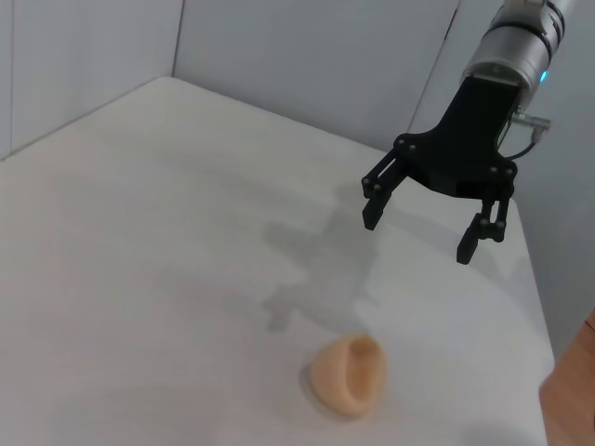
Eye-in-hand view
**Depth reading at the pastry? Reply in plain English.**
It's about 17.3 inches away.

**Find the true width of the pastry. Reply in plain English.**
Around 2.2 inches across.

